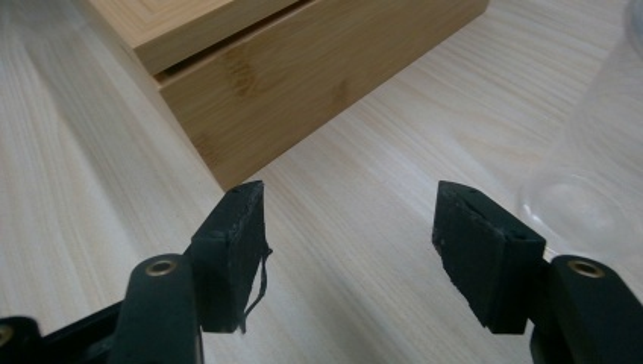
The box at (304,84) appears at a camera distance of 16.1 cm.
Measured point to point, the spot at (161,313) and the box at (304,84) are 13.3 cm apart.
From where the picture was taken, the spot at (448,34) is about 22.5 cm away.
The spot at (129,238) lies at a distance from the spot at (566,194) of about 21.7 cm.
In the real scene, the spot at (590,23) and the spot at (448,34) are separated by 9.9 cm, point to point.
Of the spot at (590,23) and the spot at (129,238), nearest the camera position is the spot at (129,238).
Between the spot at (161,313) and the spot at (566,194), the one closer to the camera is the spot at (161,313).
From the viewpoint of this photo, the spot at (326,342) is 13.4 cm away.
